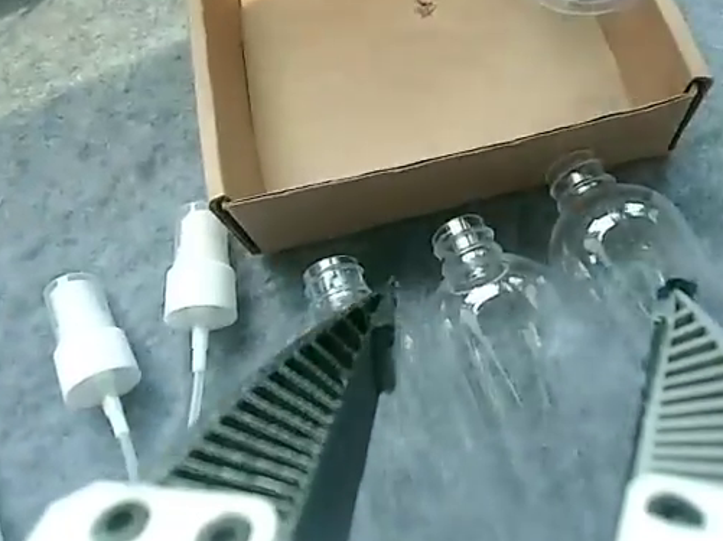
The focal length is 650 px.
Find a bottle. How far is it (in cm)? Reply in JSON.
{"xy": [627, 234], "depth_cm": 19.6}
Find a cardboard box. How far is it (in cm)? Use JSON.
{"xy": [383, 81], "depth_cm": 25.3}
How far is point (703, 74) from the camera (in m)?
0.193
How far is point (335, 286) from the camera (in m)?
0.198
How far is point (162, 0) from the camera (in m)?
0.291
